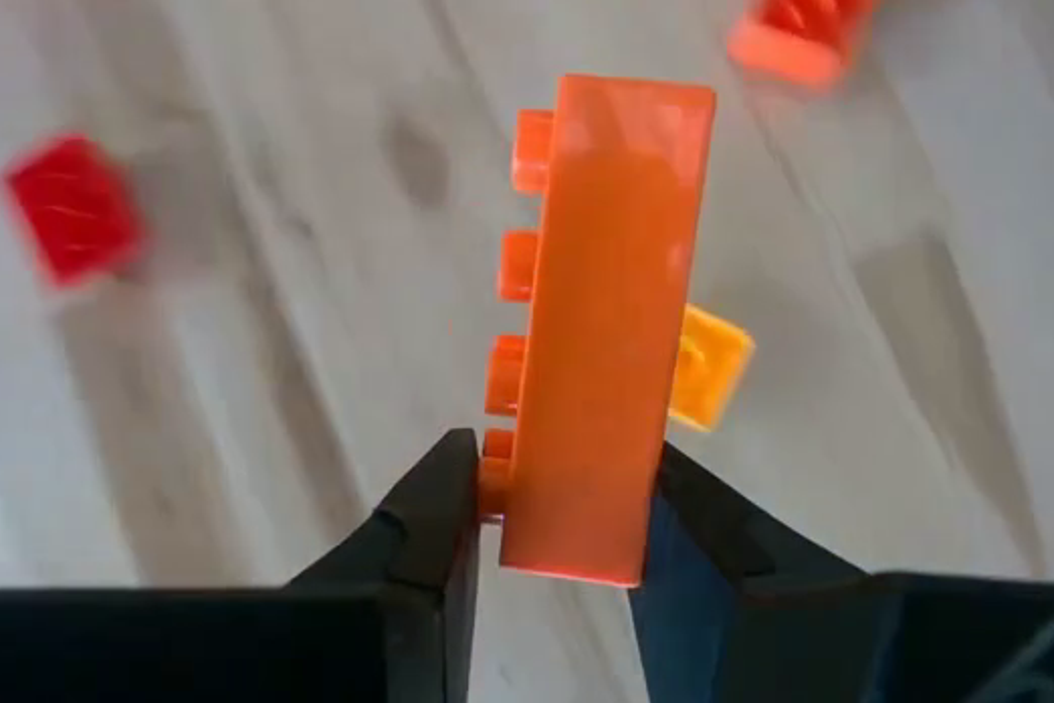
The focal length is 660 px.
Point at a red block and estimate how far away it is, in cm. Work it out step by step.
Position in the image: (65, 182)
Edges: (47, 145), (105, 269)
Span in the image = √((105 - 47)² + (269 - 145)²) = 137 px
Physical span ≈ 5.0 cm
Depth = focal length · physical span / span in the image = 660 · 5.0 / 137 = 24.1 cm
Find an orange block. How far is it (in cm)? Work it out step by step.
Position in the image: (612, 154)
Edges: (550, 575), (621, 79)
Span in the image = √((621 - 550)² + (575 - 79)²) = 501 px
Physical span ≈ 6.5 cm
Depth = focal length · physical span / span in the image = 660 · 6.5 / 501 = 8.6 cm
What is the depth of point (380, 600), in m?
0.037
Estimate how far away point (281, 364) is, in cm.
23.9
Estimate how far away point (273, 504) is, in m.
0.234
